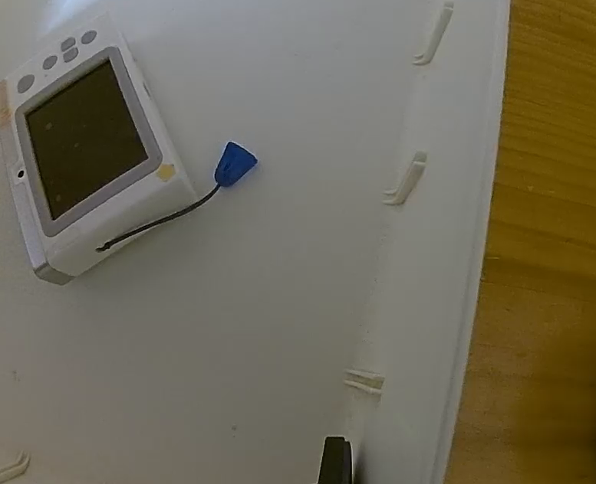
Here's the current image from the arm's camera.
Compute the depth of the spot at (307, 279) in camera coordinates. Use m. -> 0.16
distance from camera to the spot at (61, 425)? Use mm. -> 154
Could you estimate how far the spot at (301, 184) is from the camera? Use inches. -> 7
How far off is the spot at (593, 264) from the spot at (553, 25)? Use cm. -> 14
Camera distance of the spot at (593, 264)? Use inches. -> 7
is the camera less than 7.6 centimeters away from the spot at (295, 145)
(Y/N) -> N
